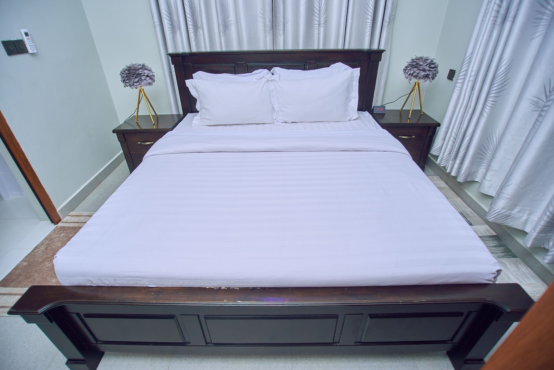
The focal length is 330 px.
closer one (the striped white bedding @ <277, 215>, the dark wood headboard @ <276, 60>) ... The striped white bedding.
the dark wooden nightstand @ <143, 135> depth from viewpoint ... 9.7 feet.
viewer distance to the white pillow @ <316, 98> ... 8.8 feet.
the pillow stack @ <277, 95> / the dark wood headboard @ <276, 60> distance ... 1.4 feet.
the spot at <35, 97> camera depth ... 8.3 feet.
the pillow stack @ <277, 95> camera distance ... 9.0 feet.
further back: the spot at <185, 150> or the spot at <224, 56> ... The spot at <224, 56>.
